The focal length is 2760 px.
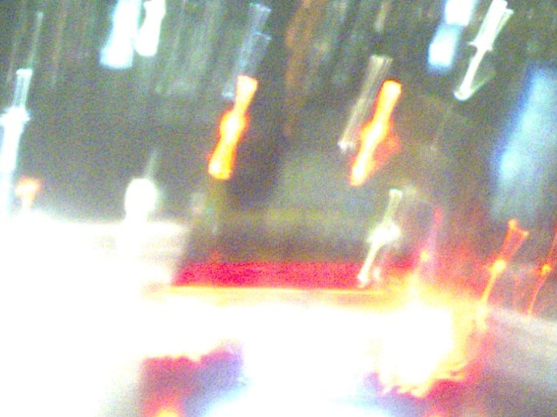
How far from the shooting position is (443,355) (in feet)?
44.6

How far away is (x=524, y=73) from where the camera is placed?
34365 mm

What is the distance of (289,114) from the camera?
3556cm

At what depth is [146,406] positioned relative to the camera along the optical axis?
44.3 feet

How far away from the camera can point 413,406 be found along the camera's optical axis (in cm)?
1353

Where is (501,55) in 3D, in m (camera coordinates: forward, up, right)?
(37.94, 2.09, 3.06)

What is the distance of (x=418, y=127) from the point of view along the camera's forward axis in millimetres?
35419

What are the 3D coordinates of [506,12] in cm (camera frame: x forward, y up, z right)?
(3889, 275, 322)

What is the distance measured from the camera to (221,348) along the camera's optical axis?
1358 cm

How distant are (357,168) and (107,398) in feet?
72.8

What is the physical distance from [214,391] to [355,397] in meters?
0.69

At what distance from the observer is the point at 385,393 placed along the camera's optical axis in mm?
13585

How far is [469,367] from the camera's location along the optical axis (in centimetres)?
1364

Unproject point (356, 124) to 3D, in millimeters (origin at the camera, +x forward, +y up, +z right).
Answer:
(35532, 1082, 1016)
